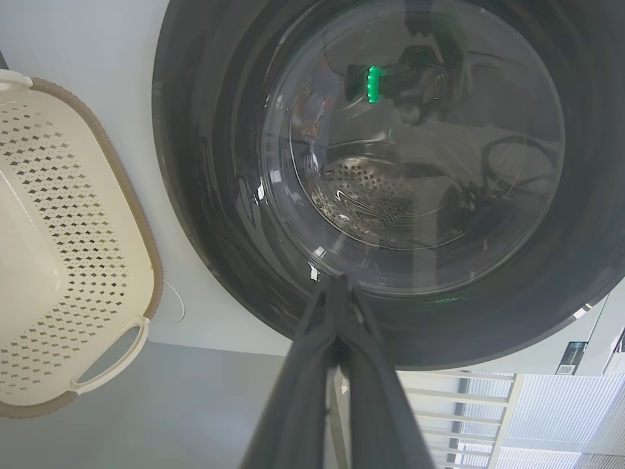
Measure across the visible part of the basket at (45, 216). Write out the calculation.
Real size ≈ 30.7 cm
Opposite edges: (45, 81), (45, 413)
Size in pixels = 413 - 81 = 332 px
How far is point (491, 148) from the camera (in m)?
0.297
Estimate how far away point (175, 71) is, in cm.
26.9
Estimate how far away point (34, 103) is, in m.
0.293
